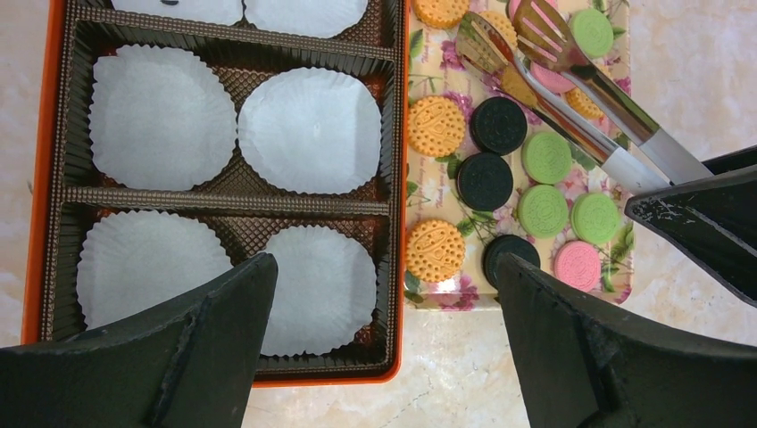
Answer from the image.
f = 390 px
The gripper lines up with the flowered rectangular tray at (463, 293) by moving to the right.
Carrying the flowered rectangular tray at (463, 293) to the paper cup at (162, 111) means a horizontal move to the left in the frame.
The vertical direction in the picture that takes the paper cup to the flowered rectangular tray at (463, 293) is down.
